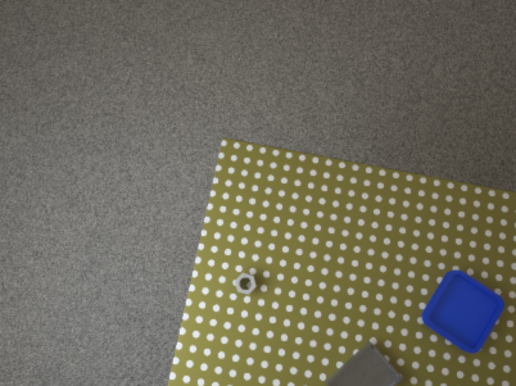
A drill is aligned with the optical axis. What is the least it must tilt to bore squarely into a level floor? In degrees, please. 14
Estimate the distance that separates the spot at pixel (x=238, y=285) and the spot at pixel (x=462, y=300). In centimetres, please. 37.2
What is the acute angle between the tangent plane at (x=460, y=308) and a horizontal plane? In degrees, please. 0
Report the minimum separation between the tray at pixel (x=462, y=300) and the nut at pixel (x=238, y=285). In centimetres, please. 27.7
